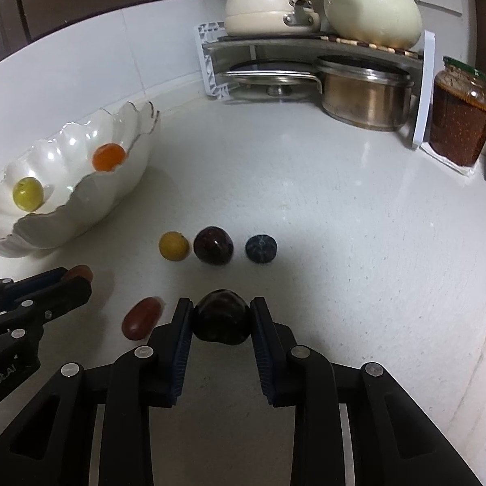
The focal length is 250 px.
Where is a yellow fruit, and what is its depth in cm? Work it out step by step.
Location: (173, 246)
Edges: (158, 246), (189, 246)
Size in the image = 189 − 158 = 31 px
True size ≈ 2.4 cm
Distance from the camera = focal length × true size ÷ size in the image = 250 × 2.4 ÷ 31 = 19.4 cm
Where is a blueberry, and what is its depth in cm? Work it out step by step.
Location: (261, 248)
Edges: (245, 249), (276, 249)
Size in the image = 276 − 245 = 31 px
True size ≈ 2.2 cm
Distance from the camera = focal length × true size ÷ size in the image = 250 × 2.2 ÷ 31 = 17.7 cm
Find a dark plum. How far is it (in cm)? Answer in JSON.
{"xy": [222, 316], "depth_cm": 10.7}
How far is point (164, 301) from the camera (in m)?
0.17
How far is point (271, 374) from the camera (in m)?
0.07
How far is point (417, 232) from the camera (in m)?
0.17
